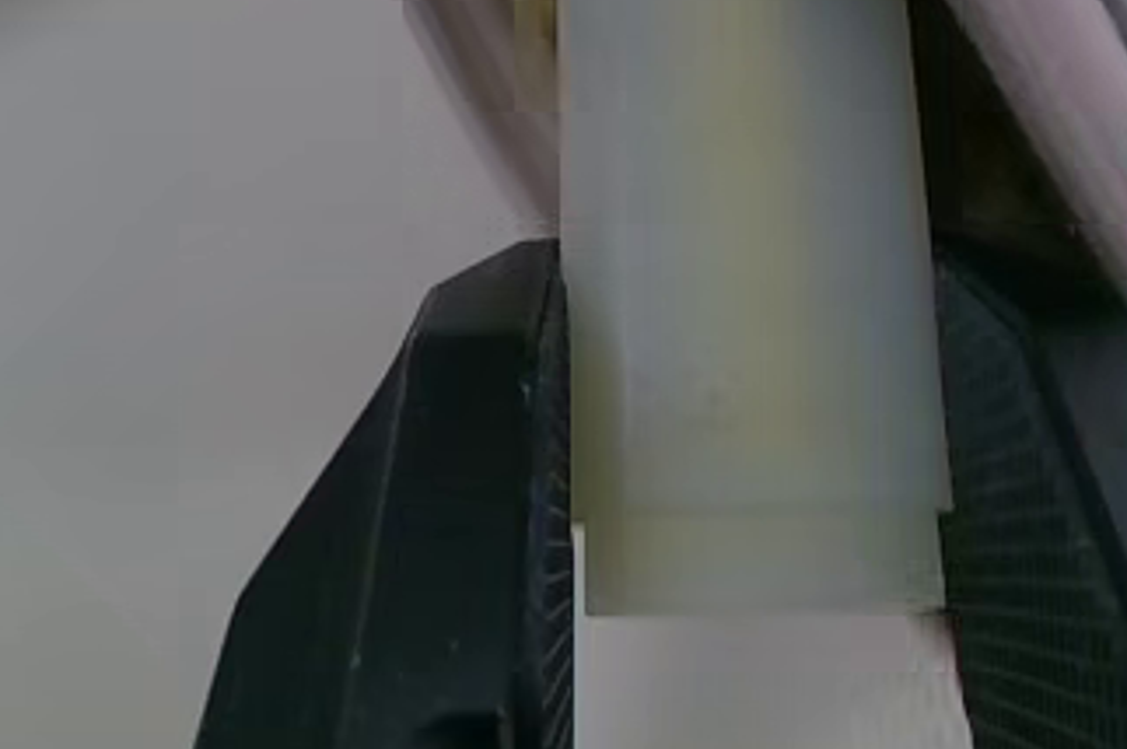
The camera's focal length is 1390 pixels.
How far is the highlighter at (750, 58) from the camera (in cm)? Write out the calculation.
Real span ≈ 2.2 cm
Edges: (559, 68), (912, 51)
Apparent span = sqrt((912 - 559)^2 + (68 - 51)^2) = 353 px
Distance = focal length * real span / apparent span = 1390 * 2.2 / 353 = 8.7 cm
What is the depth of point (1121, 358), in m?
0.072
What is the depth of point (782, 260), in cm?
8.4
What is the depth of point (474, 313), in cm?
7.8
